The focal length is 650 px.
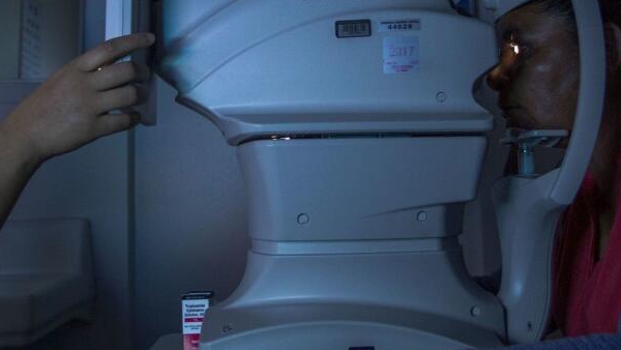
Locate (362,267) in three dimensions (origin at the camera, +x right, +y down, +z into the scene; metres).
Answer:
(0.06, 0.11, 0.76)

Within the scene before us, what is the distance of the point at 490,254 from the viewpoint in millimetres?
1698

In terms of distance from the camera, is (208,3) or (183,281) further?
(183,281)

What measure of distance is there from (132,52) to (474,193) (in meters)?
0.42

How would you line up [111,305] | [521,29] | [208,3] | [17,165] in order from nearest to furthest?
[17,165], [208,3], [521,29], [111,305]

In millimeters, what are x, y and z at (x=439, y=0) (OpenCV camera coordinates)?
(157, -214, 781)

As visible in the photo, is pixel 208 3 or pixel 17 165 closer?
pixel 17 165

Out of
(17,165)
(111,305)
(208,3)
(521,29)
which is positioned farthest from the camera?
(111,305)

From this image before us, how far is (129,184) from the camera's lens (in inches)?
67.0

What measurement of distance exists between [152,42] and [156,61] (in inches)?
3.3

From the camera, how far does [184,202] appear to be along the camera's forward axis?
173 centimetres

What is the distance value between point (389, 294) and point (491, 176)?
1.08 meters

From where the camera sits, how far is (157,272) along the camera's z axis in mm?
1735

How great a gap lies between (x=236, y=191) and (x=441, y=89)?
1.05m

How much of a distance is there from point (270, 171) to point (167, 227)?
105cm

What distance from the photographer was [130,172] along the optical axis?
1.71 meters

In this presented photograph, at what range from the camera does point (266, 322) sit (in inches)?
28.1

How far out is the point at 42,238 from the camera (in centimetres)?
166

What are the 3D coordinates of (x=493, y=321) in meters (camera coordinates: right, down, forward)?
(0.21, 0.17, 0.77)

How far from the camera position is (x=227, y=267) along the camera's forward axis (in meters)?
1.73

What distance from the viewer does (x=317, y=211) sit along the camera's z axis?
29.6 inches

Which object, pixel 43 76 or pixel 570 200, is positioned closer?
pixel 570 200

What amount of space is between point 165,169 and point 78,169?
0.73ft
